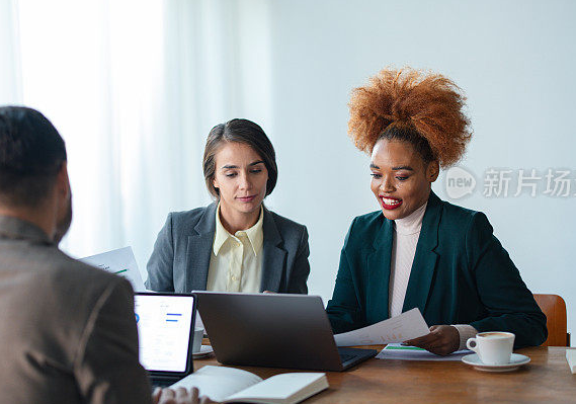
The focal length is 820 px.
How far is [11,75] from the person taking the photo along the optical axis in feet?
12.6

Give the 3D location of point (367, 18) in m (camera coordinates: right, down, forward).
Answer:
(0.51, -1.16, 5.23)

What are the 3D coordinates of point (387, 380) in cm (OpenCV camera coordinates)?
(23, 41, 191)

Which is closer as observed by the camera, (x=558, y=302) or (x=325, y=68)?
(x=558, y=302)

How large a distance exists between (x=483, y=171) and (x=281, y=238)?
248cm

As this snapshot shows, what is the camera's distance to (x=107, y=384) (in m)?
1.27

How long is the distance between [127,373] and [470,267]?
4.68ft

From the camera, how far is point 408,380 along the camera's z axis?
74.9 inches

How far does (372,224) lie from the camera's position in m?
2.69

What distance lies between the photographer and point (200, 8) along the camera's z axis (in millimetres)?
5186

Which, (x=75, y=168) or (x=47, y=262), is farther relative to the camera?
(x=75, y=168)

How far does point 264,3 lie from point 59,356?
4.45m

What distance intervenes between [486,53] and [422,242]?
110 inches

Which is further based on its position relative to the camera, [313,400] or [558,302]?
[558,302]

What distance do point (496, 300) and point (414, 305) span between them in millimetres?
253

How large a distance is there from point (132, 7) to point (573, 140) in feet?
8.85

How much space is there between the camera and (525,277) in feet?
16.5

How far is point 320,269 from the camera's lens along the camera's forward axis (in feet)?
17.7

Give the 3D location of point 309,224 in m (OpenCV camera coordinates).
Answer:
(0.14, 0.15, 5.41)

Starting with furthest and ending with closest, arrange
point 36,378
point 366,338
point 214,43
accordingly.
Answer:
point 214,43, point 366,338, point 36,378

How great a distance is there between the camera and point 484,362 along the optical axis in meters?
1.97

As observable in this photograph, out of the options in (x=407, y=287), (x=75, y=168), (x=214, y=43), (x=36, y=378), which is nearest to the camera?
(x=36, y=378)

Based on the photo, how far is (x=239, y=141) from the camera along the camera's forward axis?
287 centimetres
